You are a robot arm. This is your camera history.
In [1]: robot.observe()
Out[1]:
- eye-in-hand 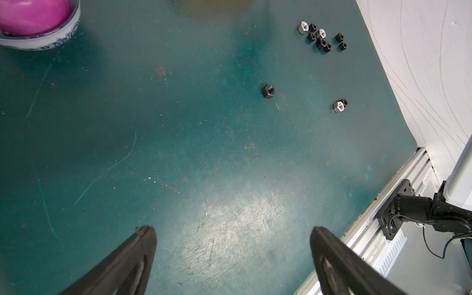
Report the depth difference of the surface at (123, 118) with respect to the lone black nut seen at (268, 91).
-9.9 cm
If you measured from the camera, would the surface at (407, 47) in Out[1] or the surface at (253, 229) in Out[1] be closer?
The surface at (253, 229) in Out[1]
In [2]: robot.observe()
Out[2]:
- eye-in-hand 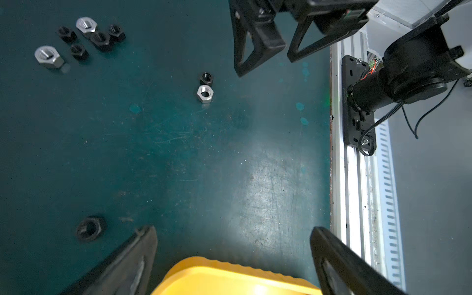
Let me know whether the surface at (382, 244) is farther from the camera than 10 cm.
Yes
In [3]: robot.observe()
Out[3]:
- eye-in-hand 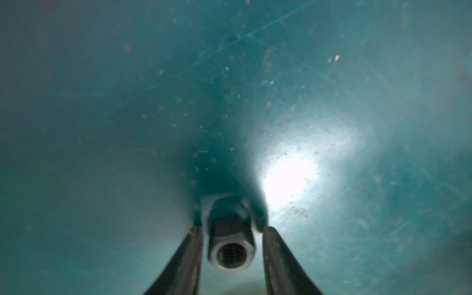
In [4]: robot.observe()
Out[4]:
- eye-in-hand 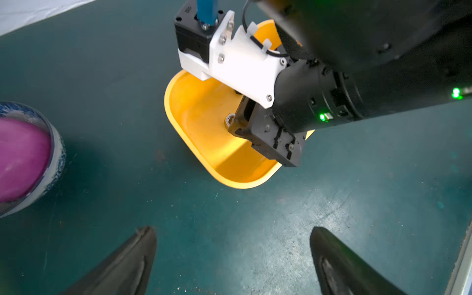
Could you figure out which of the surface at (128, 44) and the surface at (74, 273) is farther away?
The surface at (128, 44)
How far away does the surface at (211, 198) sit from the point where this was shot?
23.0 cm
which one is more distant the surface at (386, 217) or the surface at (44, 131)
The surface at (386, 217)
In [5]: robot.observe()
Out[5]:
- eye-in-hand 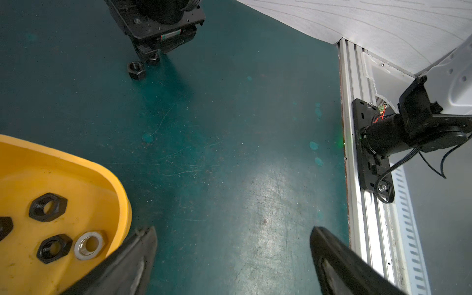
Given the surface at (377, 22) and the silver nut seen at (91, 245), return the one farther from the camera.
The surface at (377, 22)
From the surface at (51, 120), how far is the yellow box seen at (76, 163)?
11.4 cm
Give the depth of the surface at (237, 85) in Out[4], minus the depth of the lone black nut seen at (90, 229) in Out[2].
-6.4 cm
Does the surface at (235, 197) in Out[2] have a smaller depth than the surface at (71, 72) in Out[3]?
No
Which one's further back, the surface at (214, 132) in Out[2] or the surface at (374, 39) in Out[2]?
The surface at (374, 39) in Out[2]
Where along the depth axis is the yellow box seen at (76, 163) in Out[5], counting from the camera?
14.4 cm
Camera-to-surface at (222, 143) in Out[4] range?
25.3 cm
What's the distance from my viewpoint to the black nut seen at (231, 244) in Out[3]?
8.9 cm
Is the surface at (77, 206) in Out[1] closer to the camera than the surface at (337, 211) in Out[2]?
Yes
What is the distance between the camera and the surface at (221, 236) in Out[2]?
22.6 cm
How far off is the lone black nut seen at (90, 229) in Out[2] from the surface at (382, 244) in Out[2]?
43.9 cm
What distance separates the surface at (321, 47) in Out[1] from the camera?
43.1 cm
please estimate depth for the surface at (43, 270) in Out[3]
9.4 cm
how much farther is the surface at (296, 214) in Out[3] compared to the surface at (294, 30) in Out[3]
2.8 cm
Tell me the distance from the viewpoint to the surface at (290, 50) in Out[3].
6.9 cm
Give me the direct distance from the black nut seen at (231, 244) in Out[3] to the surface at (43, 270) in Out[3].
10.8 cm
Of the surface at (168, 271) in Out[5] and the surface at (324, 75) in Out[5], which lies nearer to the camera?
The surface at (168, 271) in Out[5]
